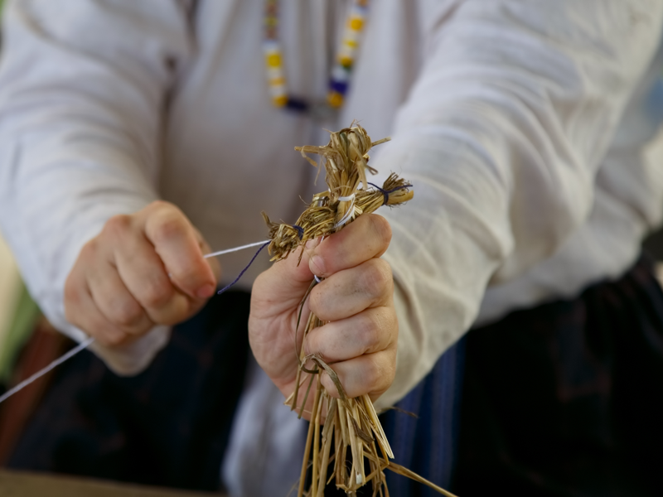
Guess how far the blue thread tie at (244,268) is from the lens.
14.6 inches

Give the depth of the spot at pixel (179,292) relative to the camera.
19.0 inches

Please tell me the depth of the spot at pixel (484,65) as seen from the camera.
20.3 inches

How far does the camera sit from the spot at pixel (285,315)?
15.8 inches

